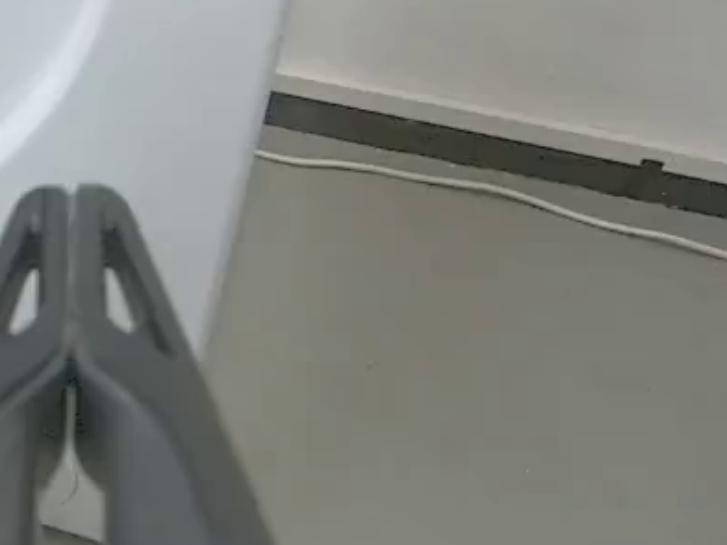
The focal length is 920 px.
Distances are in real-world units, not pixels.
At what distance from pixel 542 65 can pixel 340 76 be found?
0.610ft

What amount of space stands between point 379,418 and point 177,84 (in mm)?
463

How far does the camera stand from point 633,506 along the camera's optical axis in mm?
778

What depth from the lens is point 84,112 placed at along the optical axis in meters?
0.358

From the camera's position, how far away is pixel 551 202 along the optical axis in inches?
39.30

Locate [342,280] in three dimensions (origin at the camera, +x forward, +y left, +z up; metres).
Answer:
(0.861, 0.020, -0.006)

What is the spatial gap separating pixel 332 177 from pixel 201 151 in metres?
0.595

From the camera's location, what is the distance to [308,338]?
80.3 centimetres

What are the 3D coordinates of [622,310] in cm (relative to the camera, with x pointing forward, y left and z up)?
(92.6, -21.7, -2.9)

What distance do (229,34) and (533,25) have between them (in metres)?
0.633

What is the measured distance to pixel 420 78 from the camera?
960 mm

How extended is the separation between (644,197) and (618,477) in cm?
33.8

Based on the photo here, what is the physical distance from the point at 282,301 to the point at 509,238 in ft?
0.812

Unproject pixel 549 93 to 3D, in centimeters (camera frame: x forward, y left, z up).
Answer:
(96.4, -17.3, 17.6)

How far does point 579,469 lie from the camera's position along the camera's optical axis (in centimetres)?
78.8

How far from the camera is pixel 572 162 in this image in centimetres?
100.4

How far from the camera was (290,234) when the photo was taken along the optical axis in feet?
2.908

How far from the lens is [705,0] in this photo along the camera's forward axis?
899 millimetres
